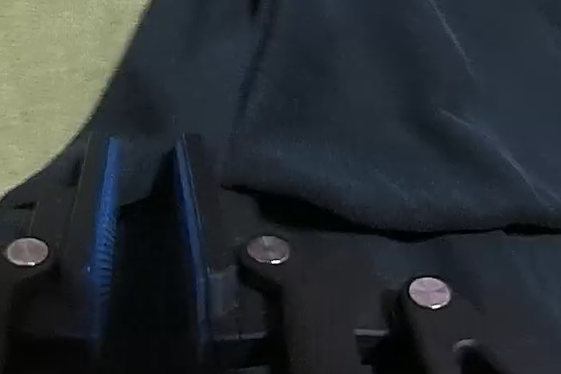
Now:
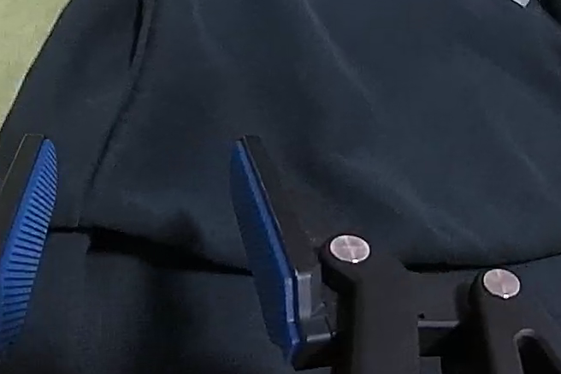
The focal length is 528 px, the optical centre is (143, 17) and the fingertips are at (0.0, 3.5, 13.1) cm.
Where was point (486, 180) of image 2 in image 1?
out of view
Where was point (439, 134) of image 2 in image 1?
[528, 100]
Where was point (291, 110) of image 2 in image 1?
[407, 66]
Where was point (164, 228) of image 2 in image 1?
[308, 187]
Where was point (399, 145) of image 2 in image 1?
[496, 108]
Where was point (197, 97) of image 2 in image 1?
[320, 50]
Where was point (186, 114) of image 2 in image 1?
[310, 67]
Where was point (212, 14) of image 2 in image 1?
out of view
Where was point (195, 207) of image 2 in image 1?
[331, 165]
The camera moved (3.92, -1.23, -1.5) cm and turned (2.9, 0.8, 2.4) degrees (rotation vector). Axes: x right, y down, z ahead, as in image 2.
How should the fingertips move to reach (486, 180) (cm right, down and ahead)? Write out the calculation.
Match in image 1: out of view, so can't triangulate
Depth by eye ~ 19.3 cm
Right of the camera ~ 15.5 cm
Down from the camera ~ 7.4 cm
From the fingertips = (right, down, depth) - fingertips = (15.5, 7.4, 19.3) - (0.0, 3.5, 13.1) = (15.5, 3.9, 6.2) cm
Would closing now pinch that exact spot? no
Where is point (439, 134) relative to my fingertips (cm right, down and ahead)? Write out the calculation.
Match in image 1: (528, 100)
Lens distortion: too large to triangulate
Depth by eye ~ 20.3 cm
Right of the camera ~ 13.1 cm
Down from the camera ~ 5.2 cm
From the fingertips = (right, down, depth) - fingertips = (13.1, 5.2, 20.3) - (0.0, 3.5, 13.1) = (13.1, 1.7, 7.2) cm
Would closing now pinch that exact spot? no
